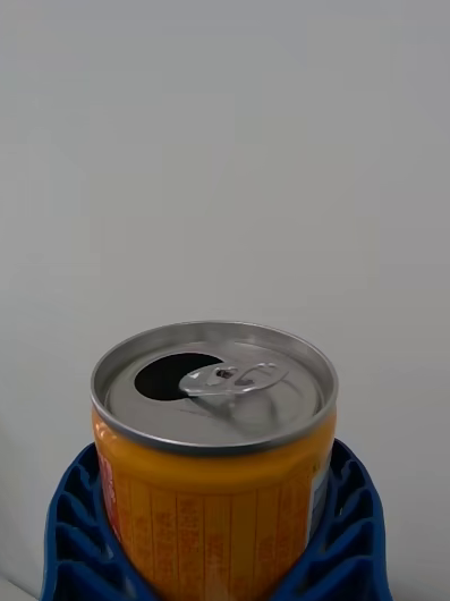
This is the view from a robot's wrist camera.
Measure how far the point at (430, 67) and the point at (330, 30) are from each other. (in mm) 63
Which object lies further away from the lens, the point at (30, 8) or the point at (430, 67)? point at (30, 8)
So how far away from us is the point at (20, 56) in this picture (mm)? 398
Is the point at (330, 30) nearer the camera than the point at (13, 337) is? yes
i need the depth for the point at (3, 83)
(in mm) 419
What is the distance between the camera and the point at (91, 276) (mm)? 424
What distance is there between the point at (30, 8) and the point at (3, 83) (mm)? 76
Find the real distance, not the image one, between the point at (20, 56) and the point at (13, 337). (in mm) 306
